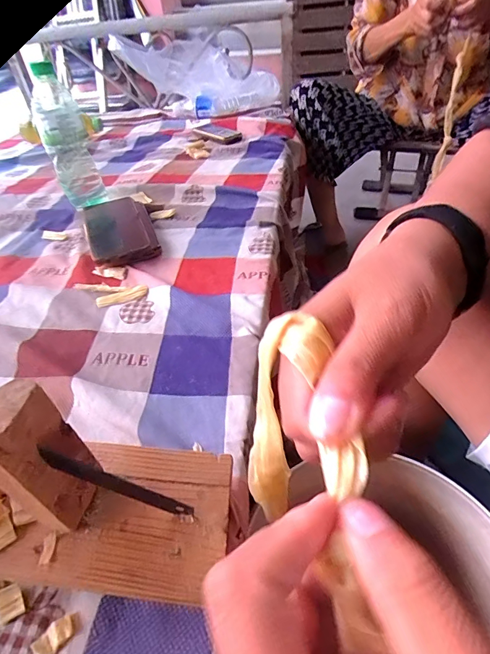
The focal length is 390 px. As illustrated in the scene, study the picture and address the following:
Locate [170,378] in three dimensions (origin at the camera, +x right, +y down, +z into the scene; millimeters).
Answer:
(-71, 49, 370)

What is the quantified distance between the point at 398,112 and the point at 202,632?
129.3 cm

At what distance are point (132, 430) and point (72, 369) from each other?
0.108 metres

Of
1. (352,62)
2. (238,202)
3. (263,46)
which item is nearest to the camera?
(238,202)

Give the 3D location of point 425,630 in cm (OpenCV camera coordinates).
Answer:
(4.3, 7.3, 9.3)

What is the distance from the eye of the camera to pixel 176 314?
43.4 cm

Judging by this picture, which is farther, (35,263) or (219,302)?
(35,263)

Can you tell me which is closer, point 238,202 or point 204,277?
point 204,277

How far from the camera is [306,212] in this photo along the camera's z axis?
1106mm

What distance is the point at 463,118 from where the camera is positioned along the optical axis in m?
1.080

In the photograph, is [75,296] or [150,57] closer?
[75,296]

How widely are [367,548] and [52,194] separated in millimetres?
796

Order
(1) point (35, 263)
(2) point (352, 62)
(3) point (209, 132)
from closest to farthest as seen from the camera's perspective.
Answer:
(1) point (35, 263) < (3) point (209, 132) < (2) point (352, 62)

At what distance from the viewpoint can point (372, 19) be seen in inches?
40.59

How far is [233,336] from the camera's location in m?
0.408

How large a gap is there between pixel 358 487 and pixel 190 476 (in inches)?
6.13

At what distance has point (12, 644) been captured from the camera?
230mm

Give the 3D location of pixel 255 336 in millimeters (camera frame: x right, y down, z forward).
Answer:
(11, 10, 401)

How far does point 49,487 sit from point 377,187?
1.527m

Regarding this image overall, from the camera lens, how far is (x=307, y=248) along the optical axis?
1.139 meters

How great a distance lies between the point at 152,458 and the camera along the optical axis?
272 millimetres

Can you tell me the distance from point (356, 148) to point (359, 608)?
122.6cm

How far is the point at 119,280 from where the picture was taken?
1.636 feet
